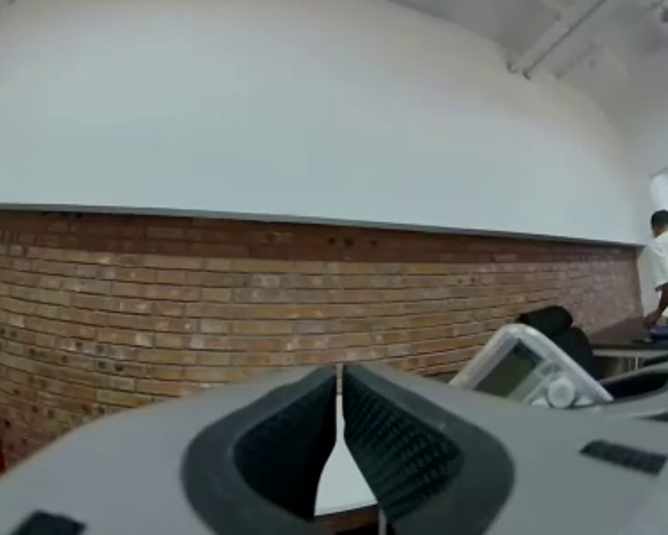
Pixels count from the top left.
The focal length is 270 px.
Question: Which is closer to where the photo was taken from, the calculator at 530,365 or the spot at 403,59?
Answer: calculator at 530,365

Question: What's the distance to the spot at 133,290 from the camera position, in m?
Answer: 0.884

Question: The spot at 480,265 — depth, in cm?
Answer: 126.9

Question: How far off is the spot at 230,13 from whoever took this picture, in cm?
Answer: 98.6

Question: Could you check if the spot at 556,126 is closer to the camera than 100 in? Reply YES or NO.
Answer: YES

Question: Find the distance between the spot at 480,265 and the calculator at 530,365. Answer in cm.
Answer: 127.6

